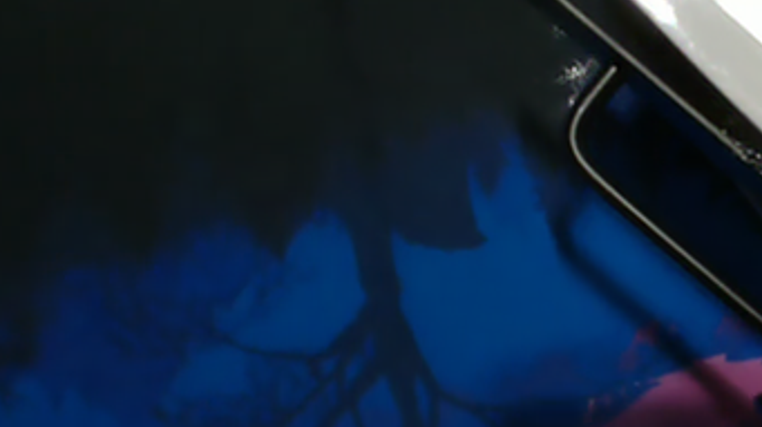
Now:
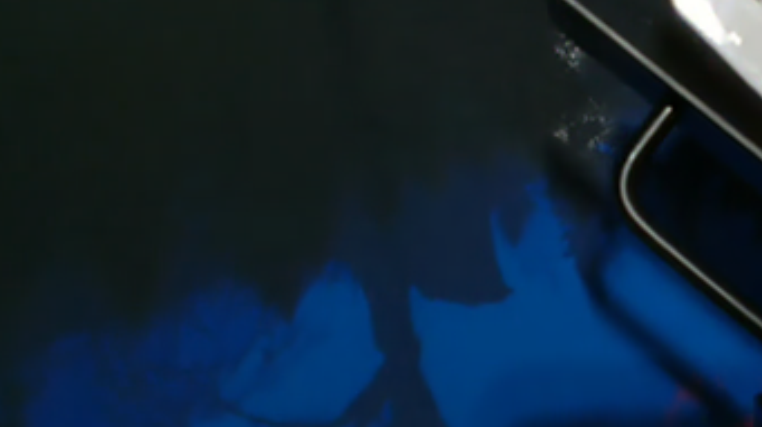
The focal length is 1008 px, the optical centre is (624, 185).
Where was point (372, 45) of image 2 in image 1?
[360, 10]
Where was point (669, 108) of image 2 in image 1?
[614, 68]
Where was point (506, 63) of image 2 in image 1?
[484, 30]
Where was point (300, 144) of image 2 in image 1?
[293, 99]
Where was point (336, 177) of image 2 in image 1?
[325, 131]
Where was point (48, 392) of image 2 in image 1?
[58, 320]
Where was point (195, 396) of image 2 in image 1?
[193, 327]
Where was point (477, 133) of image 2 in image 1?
[456, 93]
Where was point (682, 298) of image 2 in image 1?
[641, 249]
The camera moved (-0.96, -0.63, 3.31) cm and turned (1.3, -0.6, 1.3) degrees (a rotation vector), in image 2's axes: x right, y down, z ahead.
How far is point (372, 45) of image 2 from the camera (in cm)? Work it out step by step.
Same point in image 1: (360, 10)
Lens distortion: small
With the camera's turn undone = (360, 10) rotated by (-1.3, 0.6, -1.3) degrees = (369, 40)
Parallax in y = 40 − 45 = -5 px, too small to triangulate
Depth by eye ≈ 36.0 cm
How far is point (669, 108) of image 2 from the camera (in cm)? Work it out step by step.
Same point in image 1: (614, 68)
Lens distortion: small
With the camera's turn undone = (614, 68) rotated by (-1.3, 0.6, -1.3) degrees = (622, 91)
Parallax in x = 622 − 669 = -47 px
Pixels from centre = 622 − 624 = -2 px
Depth = (focal length × move right − pixels from centre × move ahead) / parallax = (1008 × (-0.96) − (-2) × 3.31) / (-47) = (-967.68 − (-6.62)) / (-47) = -961.06 / (-47) = 20.4 cm
